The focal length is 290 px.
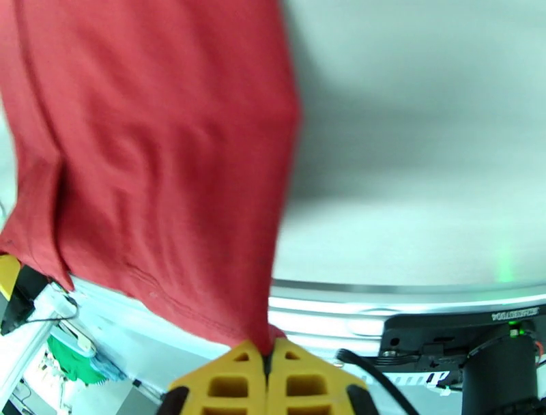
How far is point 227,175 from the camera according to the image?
0.11 metres

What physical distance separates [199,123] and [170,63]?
0.03 metres

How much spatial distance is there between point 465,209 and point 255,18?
115mm

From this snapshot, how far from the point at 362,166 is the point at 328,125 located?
0.02 meters

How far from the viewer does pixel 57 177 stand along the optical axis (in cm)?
17.3

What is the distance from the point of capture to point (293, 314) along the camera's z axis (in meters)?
0.18

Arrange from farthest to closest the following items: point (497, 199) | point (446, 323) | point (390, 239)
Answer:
point (446, 323) > point (390, 239) > point (497, 199)

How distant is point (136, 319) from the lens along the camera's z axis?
0.30 meters

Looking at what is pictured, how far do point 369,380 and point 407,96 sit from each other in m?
0.24

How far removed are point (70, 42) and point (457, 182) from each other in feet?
0.68

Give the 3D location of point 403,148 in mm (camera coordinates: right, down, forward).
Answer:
(51, -24, 101)

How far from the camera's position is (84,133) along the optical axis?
13.9 cm

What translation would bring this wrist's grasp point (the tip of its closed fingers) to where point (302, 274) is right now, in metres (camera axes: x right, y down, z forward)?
(0.014, -0.013, 0.069)

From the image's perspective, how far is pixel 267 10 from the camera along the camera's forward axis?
3.26 inches

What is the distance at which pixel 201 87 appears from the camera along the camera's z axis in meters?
0.10

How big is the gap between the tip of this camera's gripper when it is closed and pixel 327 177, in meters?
0.07

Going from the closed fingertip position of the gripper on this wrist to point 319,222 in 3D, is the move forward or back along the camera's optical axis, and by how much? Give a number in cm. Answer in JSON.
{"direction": "forward", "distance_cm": 4.5}

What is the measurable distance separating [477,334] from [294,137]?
0.547 feet

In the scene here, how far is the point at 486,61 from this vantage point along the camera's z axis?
0.225 feet

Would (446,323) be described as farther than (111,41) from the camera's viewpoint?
Yes

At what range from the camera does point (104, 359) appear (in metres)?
0.62

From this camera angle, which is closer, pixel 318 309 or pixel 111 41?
pixel 111 41

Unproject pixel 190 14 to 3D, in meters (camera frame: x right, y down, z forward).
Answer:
(-0.031, -0.073, 0.084)

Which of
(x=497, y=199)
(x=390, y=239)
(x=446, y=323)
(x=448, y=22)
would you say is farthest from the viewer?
(x=446, y=323)

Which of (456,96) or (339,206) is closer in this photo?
(456,96)

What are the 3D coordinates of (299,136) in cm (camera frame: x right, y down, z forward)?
(1.1, -3.0, 11.4)

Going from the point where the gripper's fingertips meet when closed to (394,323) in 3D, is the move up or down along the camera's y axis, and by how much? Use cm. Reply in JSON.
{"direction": "down", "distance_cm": 2.3}
